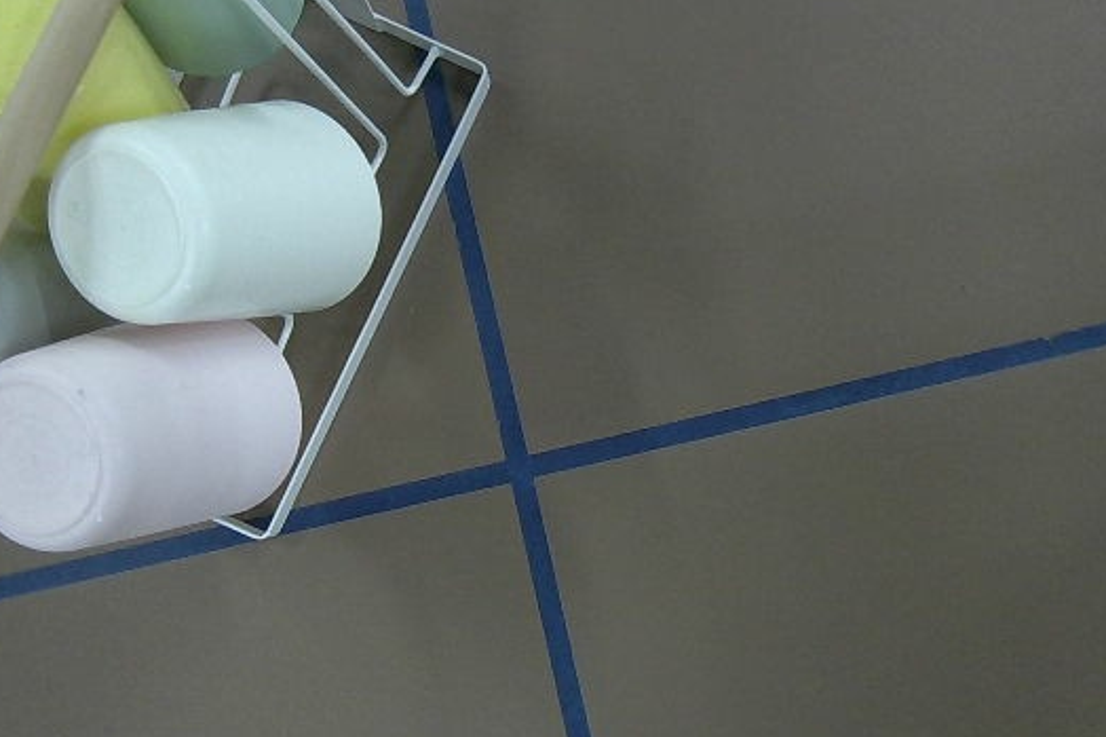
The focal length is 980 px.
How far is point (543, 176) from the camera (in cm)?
43.6
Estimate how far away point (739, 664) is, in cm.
42.0
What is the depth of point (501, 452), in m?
0.429
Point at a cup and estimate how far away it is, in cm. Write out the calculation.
Location: (119, 433)
Edges: (104, 329), (153, 530)
Apparent span = √((153 − 104)² + (530 − 329)²) = 207 px
True span ≈ 6.1 cm
Distance from the camera = focal length × true span / apparent span = 980 × 6.1 / 207 = 28.9 cm
